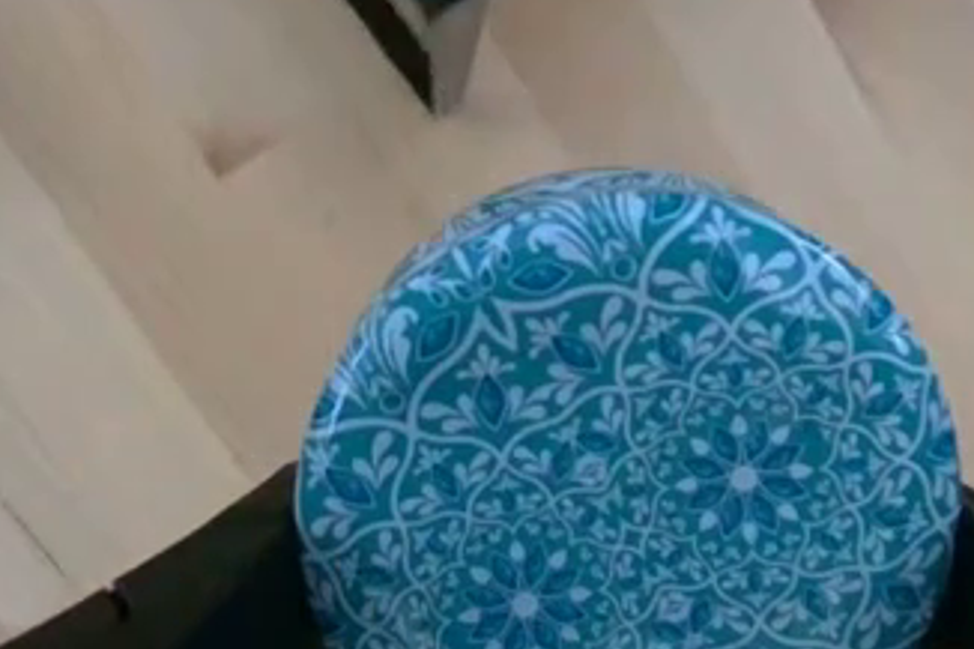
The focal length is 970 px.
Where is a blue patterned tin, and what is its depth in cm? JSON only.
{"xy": [625, 497], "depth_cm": 8.2}
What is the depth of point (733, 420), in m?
0.08
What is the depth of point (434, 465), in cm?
8.1
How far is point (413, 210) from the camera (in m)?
0.30
